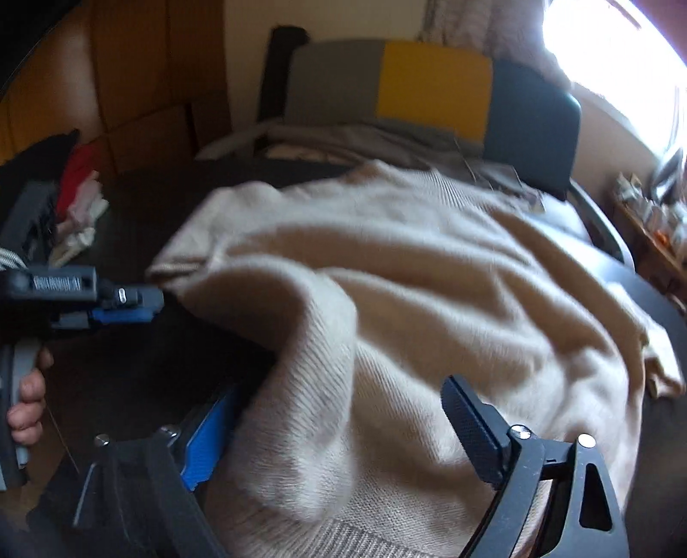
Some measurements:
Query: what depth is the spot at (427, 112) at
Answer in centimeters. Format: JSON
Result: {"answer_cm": 65.6}
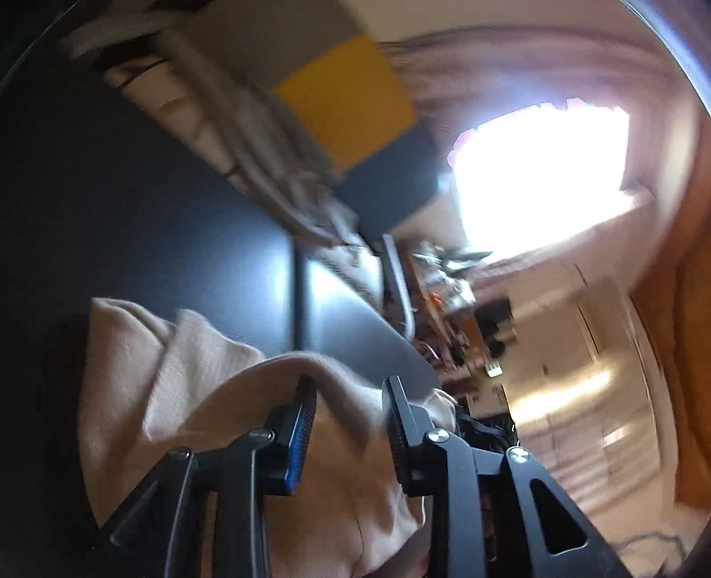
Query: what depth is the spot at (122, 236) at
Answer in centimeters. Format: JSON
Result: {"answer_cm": 15.5}
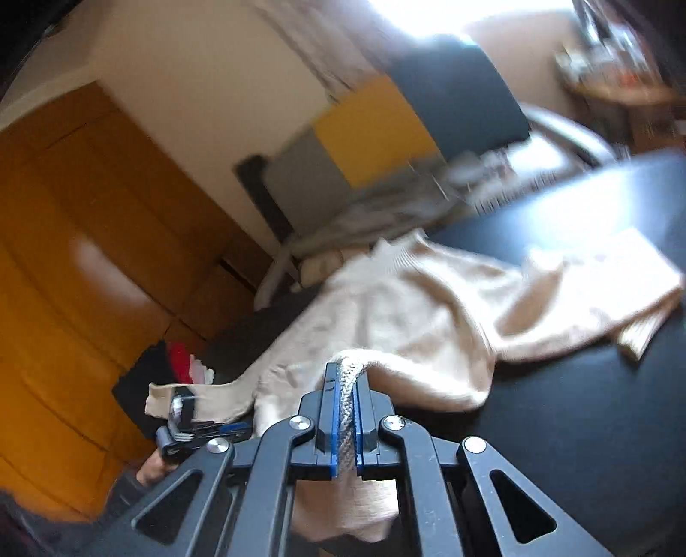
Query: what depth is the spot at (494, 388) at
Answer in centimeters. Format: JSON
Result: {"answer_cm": 23.5}
